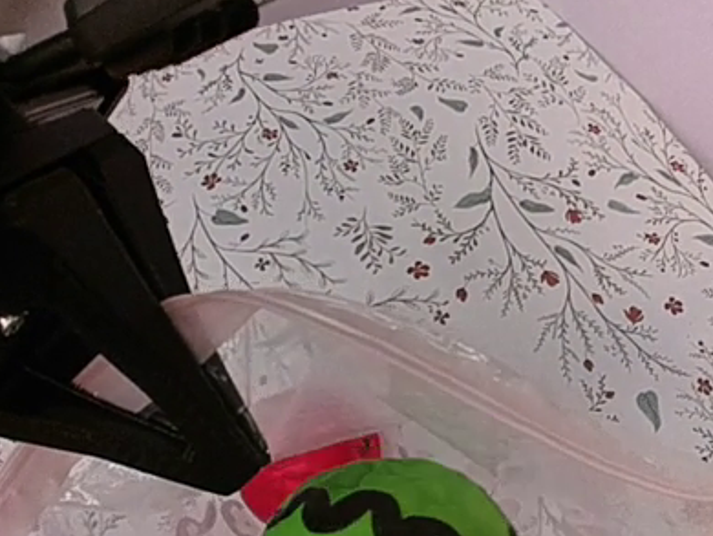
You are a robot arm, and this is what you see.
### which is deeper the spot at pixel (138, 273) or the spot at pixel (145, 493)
the spot at pixel (145, 493)

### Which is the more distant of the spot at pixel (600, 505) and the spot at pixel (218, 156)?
the spot at pixel (218, 156)

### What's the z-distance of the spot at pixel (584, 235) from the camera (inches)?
20 inches

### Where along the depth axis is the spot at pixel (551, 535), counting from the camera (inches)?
14 inches

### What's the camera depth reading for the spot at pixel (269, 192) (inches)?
21 inches

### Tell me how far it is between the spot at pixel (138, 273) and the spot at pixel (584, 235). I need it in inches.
18 inches

